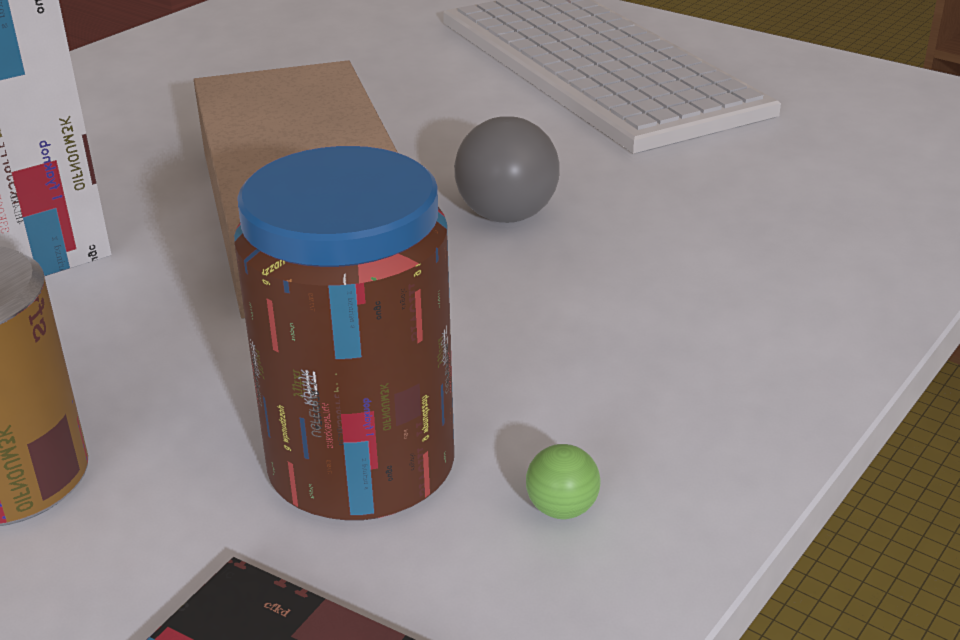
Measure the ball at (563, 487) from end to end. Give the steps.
True size ~ 3.2 cm
Edges: (563, 444), (563, 518)
Size in pixels = 518 - 444 = 74 px
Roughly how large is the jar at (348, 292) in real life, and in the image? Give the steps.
True size ~ 16.5 cm
Edges: (328, 147), (381, 516)
Size in pixels = sqrt((381 - 328)**2 + (516 - 147)**2) = 373 px
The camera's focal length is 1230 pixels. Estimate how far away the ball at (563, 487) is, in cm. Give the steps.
Depth = focal length * true size / size in pixels = 1230 * 3.2 / 74 = 53.2 cm
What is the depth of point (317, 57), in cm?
102.7
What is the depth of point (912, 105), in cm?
93.0
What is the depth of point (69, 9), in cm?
198.9
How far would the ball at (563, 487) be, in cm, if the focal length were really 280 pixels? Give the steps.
Depth = focal length * true size / size in pixels = 280 * 3.2 / 74 = 12.1 cm
